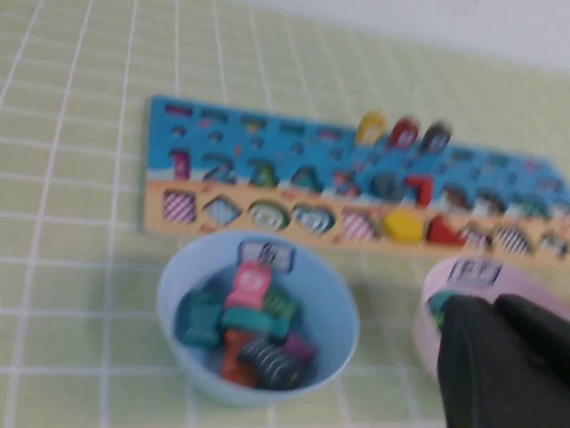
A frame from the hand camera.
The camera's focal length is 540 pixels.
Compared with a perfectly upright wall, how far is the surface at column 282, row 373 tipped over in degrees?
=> 78
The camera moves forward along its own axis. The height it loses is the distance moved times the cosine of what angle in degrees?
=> 48
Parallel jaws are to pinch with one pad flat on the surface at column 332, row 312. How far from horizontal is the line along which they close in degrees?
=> 12
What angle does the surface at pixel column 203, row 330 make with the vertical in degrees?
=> 86
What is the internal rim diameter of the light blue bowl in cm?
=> 11
